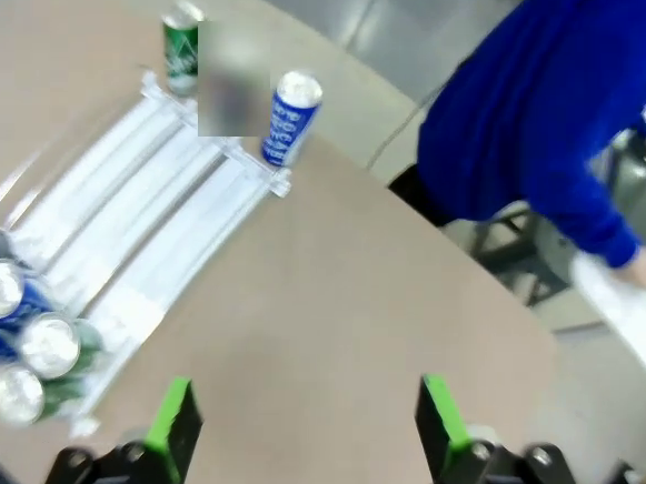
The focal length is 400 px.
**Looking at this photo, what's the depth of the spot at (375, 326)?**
About 474 millimeters from the camera.

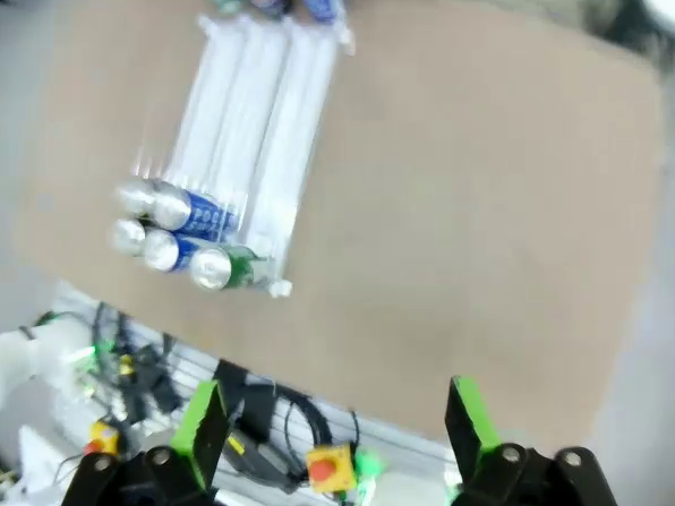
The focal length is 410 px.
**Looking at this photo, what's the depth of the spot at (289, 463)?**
About 709 millimeters from the camera.

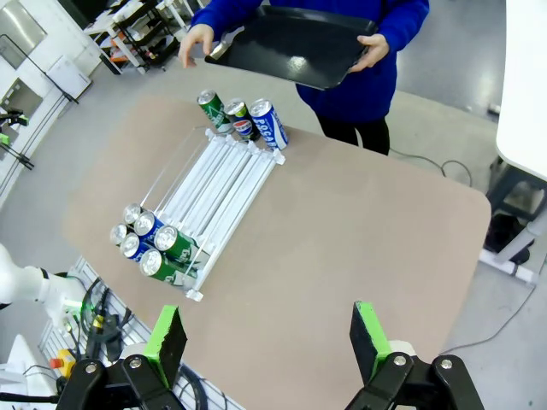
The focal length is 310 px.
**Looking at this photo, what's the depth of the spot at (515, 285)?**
About 1143 millimeters from the camera.

